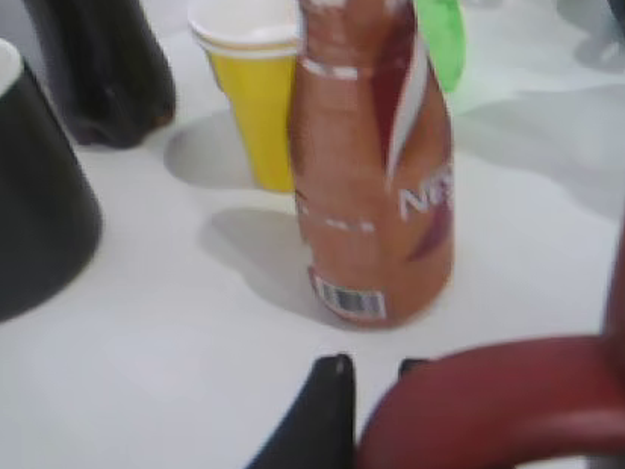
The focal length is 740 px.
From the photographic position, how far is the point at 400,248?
24.5cm

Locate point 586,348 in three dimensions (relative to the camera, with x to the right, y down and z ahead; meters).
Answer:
(0.032, 0.013, 0.085)

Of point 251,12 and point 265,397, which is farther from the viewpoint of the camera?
point 251,12

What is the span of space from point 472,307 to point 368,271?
0.050 meters

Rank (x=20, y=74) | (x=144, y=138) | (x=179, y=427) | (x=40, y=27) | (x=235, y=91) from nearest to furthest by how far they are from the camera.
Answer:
(x=179, y=427) < (x=20, y=74) < (x=235, y=91) < (x=40, y=27) < (x=144, y=138)

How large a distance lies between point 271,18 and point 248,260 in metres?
0.109

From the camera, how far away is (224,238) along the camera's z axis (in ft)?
1.076

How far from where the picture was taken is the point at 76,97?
0.375 metres

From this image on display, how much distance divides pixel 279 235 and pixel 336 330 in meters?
0.063

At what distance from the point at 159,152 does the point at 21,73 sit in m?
0.107

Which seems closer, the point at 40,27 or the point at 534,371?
the point at 534,371

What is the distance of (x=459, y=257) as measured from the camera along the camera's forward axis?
29.8 cm

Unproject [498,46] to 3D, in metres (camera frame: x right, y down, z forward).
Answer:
(0.109, -0.110, 0.427)

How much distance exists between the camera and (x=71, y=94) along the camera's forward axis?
0.375 meters

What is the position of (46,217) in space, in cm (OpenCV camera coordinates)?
(-10.3, -0.7, 29.7)

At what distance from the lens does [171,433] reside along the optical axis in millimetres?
254

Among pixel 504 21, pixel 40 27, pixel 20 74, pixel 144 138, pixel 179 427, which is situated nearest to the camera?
pixel 179 427

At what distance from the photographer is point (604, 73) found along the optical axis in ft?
1.278

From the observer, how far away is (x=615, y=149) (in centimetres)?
33.9

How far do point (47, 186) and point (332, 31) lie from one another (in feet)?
0.472

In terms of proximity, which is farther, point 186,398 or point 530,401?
point 186,398

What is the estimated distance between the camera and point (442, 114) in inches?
9.34

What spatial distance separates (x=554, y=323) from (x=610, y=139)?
0.121m
